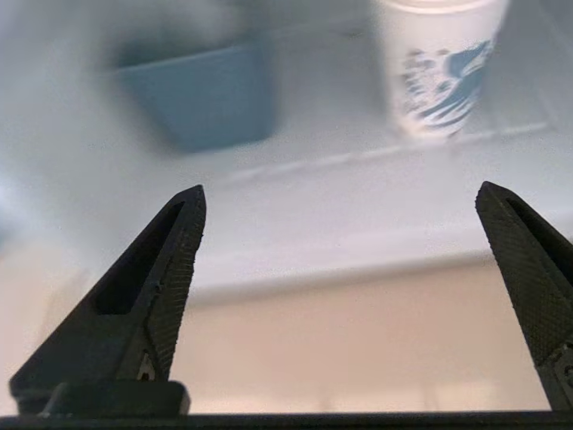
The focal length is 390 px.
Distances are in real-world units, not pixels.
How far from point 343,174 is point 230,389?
15.5 centimetres

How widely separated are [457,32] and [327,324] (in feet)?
0.602

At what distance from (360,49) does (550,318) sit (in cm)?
27.5

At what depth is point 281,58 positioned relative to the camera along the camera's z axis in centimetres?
32.0

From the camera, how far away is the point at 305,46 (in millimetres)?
321

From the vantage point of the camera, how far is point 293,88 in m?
0.300

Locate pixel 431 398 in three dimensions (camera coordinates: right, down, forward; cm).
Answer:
(8.3, 10.5, 21.5)

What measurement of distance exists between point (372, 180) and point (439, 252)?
0.062 m

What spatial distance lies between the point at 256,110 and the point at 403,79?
0.312 ft

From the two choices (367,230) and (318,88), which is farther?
(318,88)

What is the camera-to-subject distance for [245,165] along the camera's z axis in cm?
27.4

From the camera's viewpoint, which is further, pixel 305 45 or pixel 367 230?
pixel 305 45

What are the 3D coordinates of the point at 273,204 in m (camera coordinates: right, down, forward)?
(-0.008, -0.007, 0.251)

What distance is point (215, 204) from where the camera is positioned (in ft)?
0.864

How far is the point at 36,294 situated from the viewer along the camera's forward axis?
1.067 feet

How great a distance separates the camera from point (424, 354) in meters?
0.227

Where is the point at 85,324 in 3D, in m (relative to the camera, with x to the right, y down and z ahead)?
(-0.038, 0.020, 0.074)

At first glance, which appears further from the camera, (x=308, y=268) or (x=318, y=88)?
(x=318, y=88)

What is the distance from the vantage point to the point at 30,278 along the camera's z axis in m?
0.337

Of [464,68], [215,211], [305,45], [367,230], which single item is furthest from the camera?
[305,45]

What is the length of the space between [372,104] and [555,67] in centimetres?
12.6

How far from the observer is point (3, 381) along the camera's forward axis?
0.288m

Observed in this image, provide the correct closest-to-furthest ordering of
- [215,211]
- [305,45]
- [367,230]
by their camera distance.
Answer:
[367,230] → [215,211] → [305,45]
